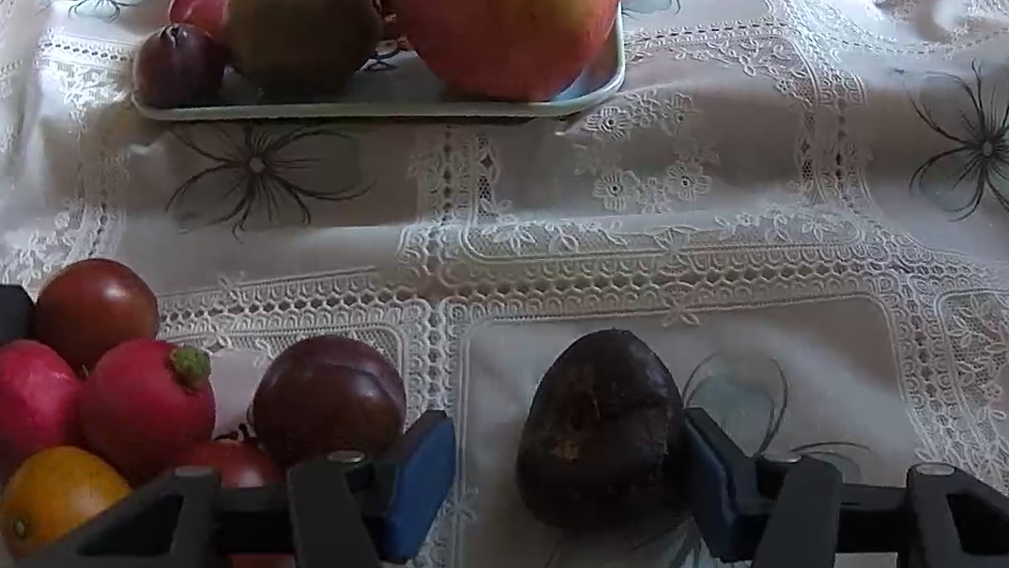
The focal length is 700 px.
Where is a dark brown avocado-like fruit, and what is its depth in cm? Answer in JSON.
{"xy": [602, 426], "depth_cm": 12.8}
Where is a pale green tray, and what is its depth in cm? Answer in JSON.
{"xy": [367, 107], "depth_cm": 22.0}
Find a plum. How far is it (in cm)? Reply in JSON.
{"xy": [328, 402], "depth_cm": 14.9}
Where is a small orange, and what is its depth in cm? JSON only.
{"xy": [60, 496], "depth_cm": 12.0}
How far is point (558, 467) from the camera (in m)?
0.128
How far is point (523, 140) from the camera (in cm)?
22.6
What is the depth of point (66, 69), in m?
0.237
